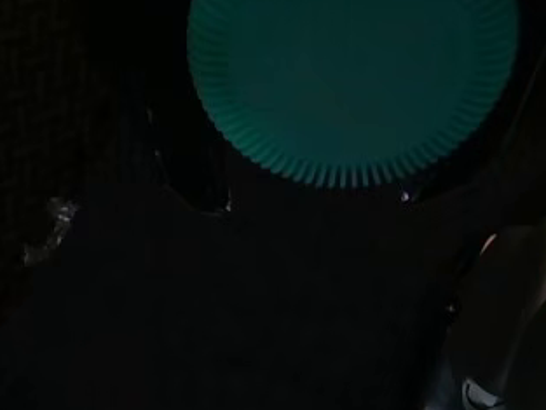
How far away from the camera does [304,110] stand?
0.074 meters

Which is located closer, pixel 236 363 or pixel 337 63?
pixel 337 63

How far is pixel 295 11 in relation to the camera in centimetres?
6.7

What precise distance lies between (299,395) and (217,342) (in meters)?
0.089

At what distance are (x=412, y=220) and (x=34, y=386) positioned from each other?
1.256ft

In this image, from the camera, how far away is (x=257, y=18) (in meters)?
0.068

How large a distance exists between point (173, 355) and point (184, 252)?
98mm

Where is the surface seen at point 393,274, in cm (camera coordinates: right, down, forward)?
(10.7, 6.3, 62.1)

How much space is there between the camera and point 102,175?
0.693 m

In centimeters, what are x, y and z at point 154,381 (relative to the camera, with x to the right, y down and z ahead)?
(-10.9, 16.1, 61.8)

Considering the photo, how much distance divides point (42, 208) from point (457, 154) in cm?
63.4

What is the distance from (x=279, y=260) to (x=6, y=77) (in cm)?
29.0

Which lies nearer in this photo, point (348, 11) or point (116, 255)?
point (348, 11)

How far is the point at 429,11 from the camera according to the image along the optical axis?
68 mm

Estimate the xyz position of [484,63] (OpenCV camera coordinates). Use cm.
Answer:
(2.1, -1.4, 7.1)

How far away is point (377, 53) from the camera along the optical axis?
0.231 ft

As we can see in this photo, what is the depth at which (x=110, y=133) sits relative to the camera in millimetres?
701

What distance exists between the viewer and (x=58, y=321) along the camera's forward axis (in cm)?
64.8

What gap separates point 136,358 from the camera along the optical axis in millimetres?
627

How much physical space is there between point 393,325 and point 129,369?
0.243 meters
